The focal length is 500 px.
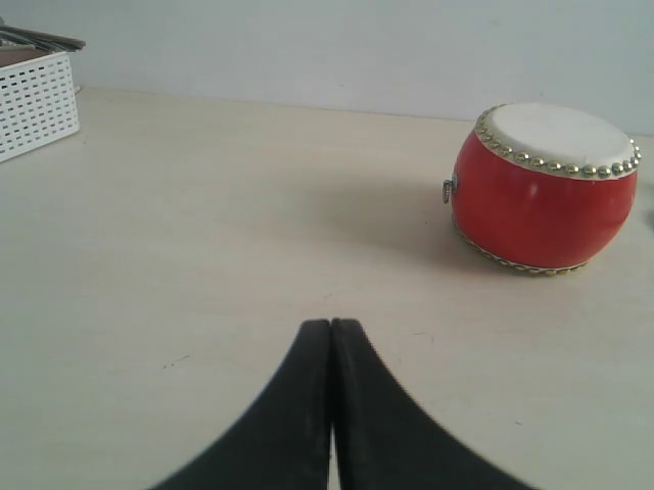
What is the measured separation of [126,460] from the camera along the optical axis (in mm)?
270

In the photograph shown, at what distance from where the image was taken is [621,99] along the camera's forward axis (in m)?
0.64

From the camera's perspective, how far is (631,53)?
602 millimetres

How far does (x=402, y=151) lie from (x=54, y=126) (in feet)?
1.25

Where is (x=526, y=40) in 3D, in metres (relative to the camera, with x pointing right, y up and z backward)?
(0.240, 0.216, -0.604)

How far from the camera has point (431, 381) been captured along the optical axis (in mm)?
322

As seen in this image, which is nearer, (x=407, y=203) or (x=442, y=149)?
(x=407, y=203)

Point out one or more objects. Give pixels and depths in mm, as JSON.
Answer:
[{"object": "white slotted basket", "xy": [36, 103], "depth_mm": 513}]

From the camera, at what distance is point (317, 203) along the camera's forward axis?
48.4 centimetres

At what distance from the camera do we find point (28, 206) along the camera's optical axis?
0.45 m

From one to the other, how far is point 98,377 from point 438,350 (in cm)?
21.8

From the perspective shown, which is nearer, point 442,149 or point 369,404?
point 369,404

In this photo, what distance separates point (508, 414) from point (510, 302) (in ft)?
0.33

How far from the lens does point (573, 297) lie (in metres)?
0.40

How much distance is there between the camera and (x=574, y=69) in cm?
61.9

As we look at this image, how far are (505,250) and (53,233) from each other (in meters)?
0.37

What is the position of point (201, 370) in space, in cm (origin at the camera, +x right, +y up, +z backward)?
(-7.8, -9.3, -31.9)

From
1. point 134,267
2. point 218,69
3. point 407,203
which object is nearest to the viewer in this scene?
point 134,267
